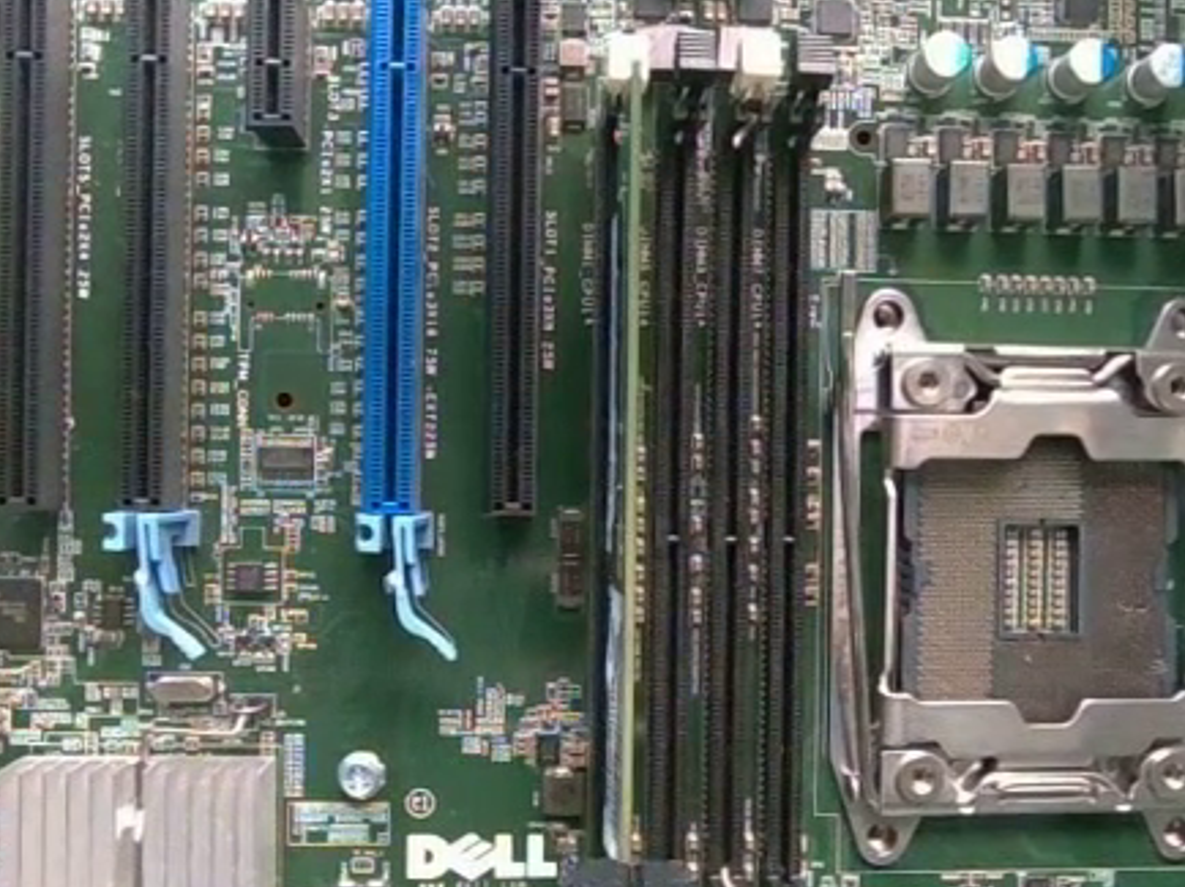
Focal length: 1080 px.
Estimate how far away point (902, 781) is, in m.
0.192
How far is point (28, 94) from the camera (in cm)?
18.1
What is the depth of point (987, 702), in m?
0.193
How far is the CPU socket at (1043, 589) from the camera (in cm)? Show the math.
Real span ≈ 8.4 cm
Edge pixels: (1043, 347), (1043, 811)
Span in pixels = 811 - 347 = 464 px
Depth = focal length · real span / span in pixels = 1080 · 8.4 / 464 = 19.6 cm
